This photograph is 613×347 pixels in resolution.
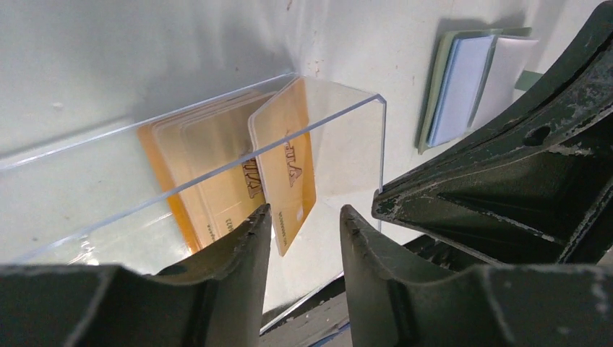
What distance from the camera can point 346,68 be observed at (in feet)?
0.64

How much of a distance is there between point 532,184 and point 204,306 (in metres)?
0.13

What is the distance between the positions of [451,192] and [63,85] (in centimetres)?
16.2

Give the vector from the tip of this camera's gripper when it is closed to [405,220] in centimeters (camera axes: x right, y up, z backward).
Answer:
(5.0, -0.4, -0.8)

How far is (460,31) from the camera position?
0.25m

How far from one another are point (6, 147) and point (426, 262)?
5.73 inches

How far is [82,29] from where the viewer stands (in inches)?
4.32

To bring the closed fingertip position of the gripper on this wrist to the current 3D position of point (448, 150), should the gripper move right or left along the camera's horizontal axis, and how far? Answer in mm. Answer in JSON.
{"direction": "right", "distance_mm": 66}

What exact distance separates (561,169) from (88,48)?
0.600 ft

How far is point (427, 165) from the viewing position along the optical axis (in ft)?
0.48

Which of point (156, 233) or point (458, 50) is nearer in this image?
point (156, 233)

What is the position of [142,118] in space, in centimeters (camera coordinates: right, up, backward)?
(-7.2, 2.4, -13.4)

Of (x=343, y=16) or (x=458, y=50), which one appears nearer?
(x=343, y=16)

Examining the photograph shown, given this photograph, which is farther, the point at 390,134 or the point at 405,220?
the point at 390,134

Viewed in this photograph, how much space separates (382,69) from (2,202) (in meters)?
0.21

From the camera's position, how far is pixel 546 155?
0.12 metres

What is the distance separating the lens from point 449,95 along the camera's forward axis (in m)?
0.27

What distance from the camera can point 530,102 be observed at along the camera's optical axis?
0.406 feet

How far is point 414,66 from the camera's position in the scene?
0.24m

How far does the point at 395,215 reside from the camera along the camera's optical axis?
0.16 meters

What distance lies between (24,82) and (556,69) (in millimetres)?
196

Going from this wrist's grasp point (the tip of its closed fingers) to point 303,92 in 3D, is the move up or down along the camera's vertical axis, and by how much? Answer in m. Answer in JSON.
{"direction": "up", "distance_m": 0.063}

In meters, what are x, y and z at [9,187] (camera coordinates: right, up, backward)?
(-0.112, -0.005, -0.115)

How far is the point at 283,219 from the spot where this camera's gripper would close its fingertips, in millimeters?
29

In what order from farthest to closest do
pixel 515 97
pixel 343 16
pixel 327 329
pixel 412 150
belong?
pixel 515 97 → pixel 327 329 → pixel 412 150 → pixel 343 16

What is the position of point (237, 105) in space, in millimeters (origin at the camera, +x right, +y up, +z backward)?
(-35, 33, -151)

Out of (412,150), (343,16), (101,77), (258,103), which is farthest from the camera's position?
(412,150)
